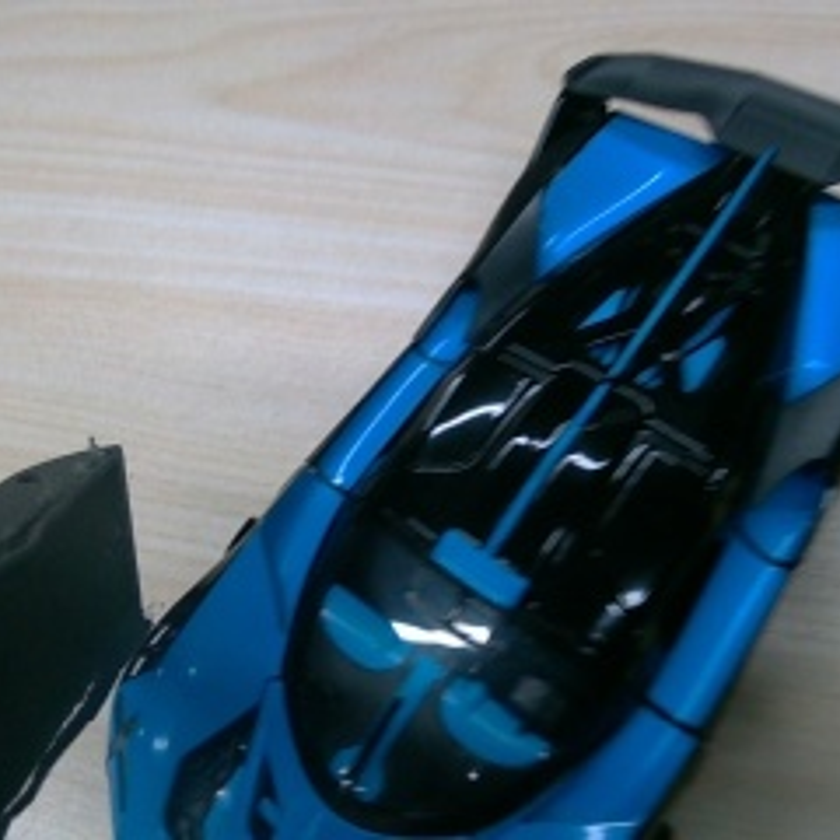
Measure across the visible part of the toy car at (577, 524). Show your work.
True size ≈ 5.6 cm
Edge pixels: (370, 396), (757, 635)
Size in pixels = √((757 − 370)² + (635 − 396)²) = 455 px
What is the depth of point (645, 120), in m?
0.099
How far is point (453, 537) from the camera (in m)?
0.086
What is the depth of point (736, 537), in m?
0.094
